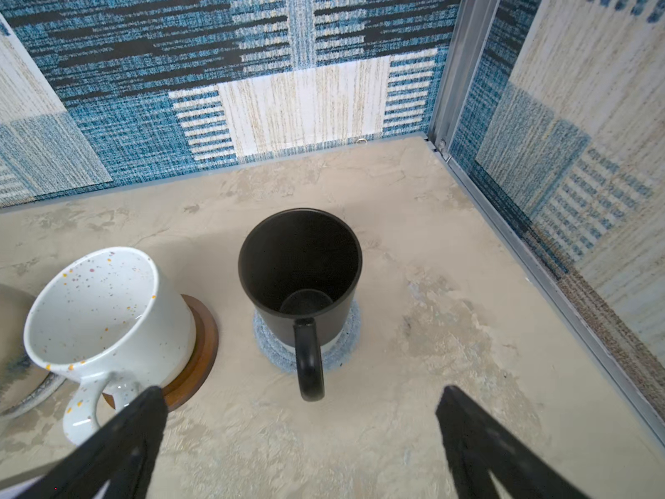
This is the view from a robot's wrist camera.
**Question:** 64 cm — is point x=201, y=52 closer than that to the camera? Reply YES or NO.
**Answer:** YES.

